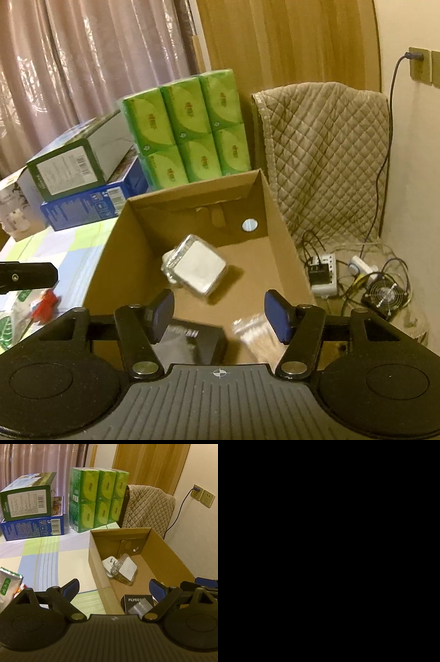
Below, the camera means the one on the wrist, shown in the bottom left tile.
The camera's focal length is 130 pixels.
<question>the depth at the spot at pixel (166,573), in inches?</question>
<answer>14.5 in</answer>
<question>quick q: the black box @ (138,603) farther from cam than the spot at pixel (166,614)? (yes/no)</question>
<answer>yes</answer>
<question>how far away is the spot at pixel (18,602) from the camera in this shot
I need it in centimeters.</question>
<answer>6.7 cm</answer>
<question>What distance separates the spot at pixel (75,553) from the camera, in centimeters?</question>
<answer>44.4 cm</answer>
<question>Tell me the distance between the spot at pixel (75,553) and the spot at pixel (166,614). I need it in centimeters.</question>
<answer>41.3 cm</answer>
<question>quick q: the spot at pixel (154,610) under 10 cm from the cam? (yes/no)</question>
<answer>yes</answer>
